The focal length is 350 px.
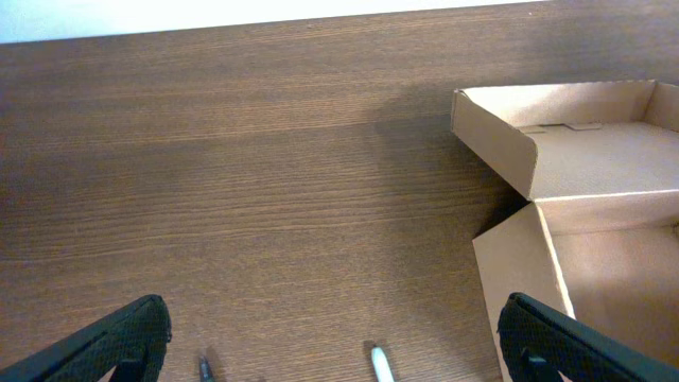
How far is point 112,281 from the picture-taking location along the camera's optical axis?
0.289 m

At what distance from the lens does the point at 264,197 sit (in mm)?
319

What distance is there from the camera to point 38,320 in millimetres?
276

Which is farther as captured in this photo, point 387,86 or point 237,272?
point 387,86

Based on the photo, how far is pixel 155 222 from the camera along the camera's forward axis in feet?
1.014

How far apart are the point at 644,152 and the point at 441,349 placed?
0.226 m

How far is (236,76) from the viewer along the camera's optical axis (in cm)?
36.9

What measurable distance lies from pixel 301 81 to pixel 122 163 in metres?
0.196

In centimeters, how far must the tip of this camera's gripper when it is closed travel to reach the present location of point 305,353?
20.1

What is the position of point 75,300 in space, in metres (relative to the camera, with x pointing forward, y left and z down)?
(0.283, 0.220, 0.090)

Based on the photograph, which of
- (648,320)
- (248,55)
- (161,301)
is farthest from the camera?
(248,55)

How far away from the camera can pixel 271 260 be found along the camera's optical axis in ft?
0.978

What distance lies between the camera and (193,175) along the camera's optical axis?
1.071 ft

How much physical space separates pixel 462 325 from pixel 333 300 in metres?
0.107

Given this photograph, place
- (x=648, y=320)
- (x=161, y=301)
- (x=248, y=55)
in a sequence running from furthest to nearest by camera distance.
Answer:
(x=248, y=55)
(x=648, y=320)
(x=161, y=301)

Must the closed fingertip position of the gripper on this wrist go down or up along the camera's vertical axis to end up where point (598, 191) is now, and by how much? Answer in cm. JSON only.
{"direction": "up", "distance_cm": 3.4}

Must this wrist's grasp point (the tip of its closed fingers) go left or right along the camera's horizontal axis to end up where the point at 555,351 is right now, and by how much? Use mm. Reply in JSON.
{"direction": "right", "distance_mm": 47}

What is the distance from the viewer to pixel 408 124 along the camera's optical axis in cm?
35.1

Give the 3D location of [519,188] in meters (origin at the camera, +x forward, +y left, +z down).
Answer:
(0.225, -0.117, -0.002)

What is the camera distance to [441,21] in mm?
403

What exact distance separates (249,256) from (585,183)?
261 millimetres

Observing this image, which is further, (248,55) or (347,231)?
(248,55)

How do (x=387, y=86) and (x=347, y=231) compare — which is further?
(x=387, y=86)

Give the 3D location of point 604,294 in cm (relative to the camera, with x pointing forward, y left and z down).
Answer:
(28.9, -22.4, 8.7)

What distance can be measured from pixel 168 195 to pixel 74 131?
0.127m

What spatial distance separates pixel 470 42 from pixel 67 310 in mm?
473

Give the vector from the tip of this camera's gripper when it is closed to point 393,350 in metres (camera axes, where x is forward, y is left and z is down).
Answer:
(0.178, -0.043, 0.093)
